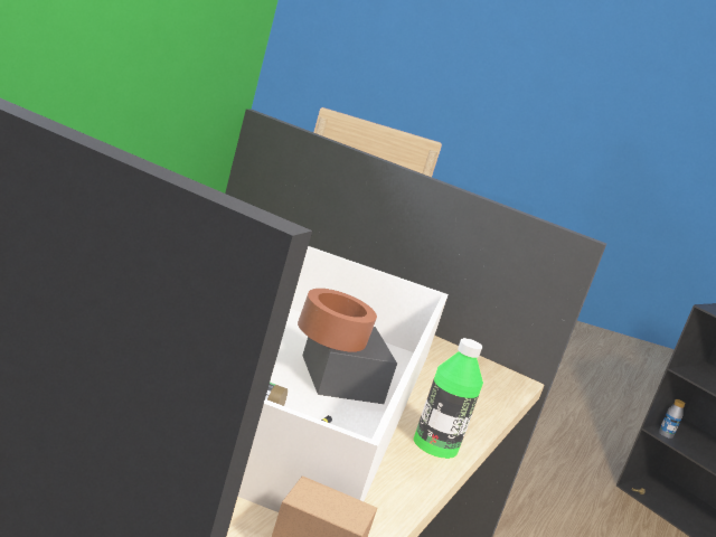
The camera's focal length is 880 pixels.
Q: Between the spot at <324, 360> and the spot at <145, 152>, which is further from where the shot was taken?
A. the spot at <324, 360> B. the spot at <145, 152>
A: B.
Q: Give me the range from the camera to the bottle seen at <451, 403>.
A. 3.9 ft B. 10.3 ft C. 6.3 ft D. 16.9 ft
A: A.
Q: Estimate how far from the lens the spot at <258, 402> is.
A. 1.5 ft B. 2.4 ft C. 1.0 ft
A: A.
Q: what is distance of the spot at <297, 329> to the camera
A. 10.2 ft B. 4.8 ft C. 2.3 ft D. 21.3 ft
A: B.
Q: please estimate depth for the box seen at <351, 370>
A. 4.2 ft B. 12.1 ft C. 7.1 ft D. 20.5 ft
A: A.
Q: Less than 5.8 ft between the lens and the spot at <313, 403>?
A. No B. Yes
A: B.
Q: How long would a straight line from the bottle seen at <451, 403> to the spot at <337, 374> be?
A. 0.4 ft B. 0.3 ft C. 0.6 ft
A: C.
